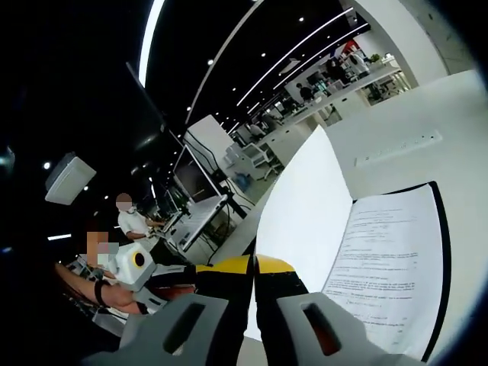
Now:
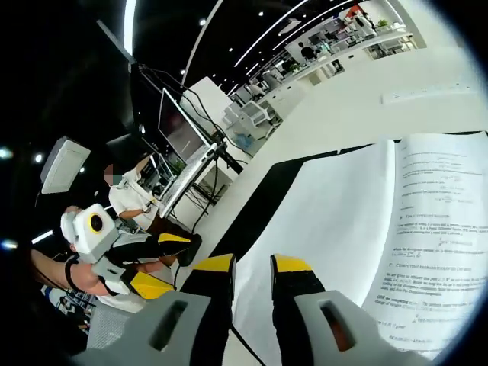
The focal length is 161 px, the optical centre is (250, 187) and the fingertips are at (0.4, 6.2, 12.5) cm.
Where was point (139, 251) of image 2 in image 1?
[176, 279]
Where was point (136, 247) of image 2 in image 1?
[172, 276]
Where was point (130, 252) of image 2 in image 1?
[166, 279]
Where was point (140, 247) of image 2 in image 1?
[177, 276]
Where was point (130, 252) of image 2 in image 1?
[167, 279]
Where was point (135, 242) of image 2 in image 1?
[172, 272]
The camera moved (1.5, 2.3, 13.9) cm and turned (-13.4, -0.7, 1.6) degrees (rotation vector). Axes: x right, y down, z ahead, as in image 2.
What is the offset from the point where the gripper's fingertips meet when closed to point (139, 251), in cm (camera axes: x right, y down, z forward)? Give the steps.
In image 1: (176, 279)
Lens distortion: too large to triangulate
Estimated depth ≈ 17.2 cm
Right of the camera ≈ -15.4 cm
Down from the camera ≈ 8.9 cm
From the fingertips = (right, down, depth) - fingertips = (-15.4, 8.9, 17.2) - (0.4, 6.2, 12.5) = (-15.8, 2.7, 4.7) cm
Between the fingers? no
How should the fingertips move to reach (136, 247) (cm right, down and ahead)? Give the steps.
In image 1: (172, 276)
Lens distortion: too large to triangulate
Estimated depth ≈ 17.1 cm
Right of the camera ≈ -15.9 cm
Down from the camera ≈ 8.4 cm
From the fingertips = (right, down, depth) - fingertips = (-15.9, 8.4, 17.1) - (0.4, 6.2, 12.5) = (-16.3, 2.2, 4.6) cm
Between the fingers? no
